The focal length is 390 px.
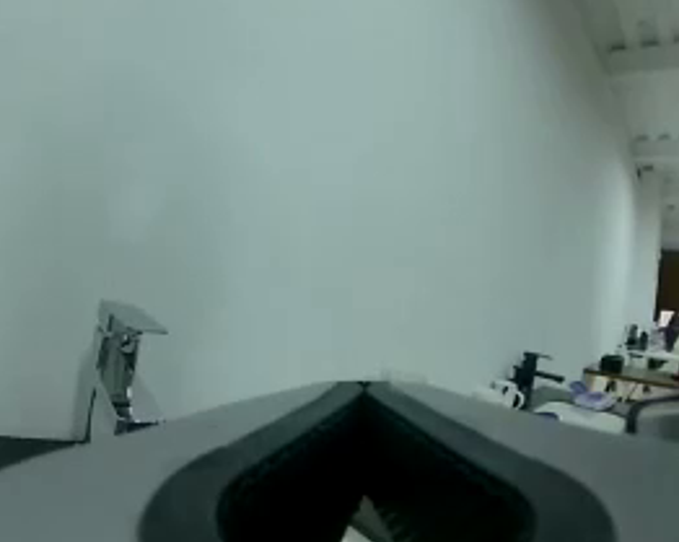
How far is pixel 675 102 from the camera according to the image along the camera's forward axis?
7.588ft

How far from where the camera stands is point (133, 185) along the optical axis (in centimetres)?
42.5

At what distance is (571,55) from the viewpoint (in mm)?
1578

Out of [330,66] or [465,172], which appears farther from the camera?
[465,172]

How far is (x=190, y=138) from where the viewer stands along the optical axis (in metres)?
0.46

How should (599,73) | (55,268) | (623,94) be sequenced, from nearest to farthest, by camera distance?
(55,268) < (599,73) < (623,94)

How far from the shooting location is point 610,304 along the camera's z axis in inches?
102.57

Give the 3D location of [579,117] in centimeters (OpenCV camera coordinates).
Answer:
(122.8, -73.5, 168.3)

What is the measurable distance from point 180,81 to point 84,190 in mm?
178

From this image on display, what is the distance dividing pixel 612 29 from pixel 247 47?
104.88 inches

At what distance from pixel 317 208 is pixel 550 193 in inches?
46.96

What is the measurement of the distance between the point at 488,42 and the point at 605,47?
1.98 m

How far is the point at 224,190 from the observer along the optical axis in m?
0.51

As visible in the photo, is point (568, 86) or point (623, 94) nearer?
point (568, 86)

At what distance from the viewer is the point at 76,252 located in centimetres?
39.6

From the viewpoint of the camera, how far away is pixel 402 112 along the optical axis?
28.86 inches

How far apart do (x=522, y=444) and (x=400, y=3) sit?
849 mm

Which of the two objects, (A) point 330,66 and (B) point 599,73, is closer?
(A) point 330,66

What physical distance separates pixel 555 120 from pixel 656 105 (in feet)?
6.74

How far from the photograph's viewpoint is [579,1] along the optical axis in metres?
1.72

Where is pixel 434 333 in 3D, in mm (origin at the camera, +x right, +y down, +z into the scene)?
(217, 147, 905)

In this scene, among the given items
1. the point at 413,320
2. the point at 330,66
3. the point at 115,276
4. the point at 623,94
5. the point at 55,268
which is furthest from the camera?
the point at 623,94

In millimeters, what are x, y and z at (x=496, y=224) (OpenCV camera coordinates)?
(451, -124, 1072)
